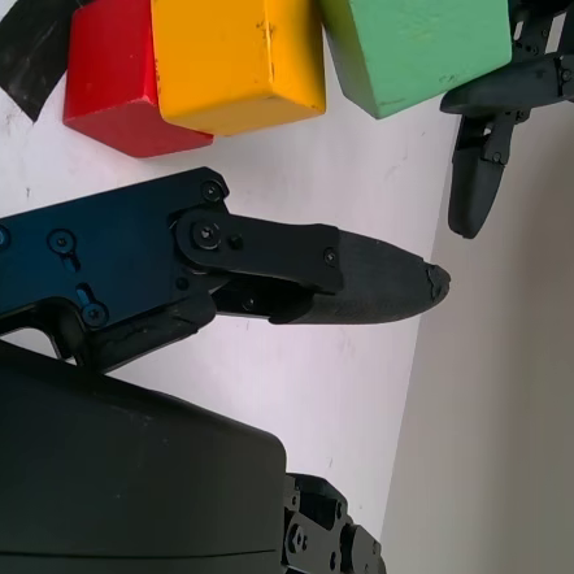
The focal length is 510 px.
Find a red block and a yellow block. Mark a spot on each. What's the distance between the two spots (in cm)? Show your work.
Red block: at (111, 107), depth ≈ 19.8 cm
Yellow block: at (238, 61), depth ≈ 17.4 cm
Gap in the image plane ≈ 5.0 cm
Depth gap = 19.8 - 17.4 = 2.4 cm
Total distance = sqrt(gap in the image plane^2 + depth gap^2) = sqrt(5.0^2 + 2.4^2) = 5.5 cm
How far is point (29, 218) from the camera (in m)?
0.078
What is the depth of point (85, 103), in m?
0.207
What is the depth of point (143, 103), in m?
0.192
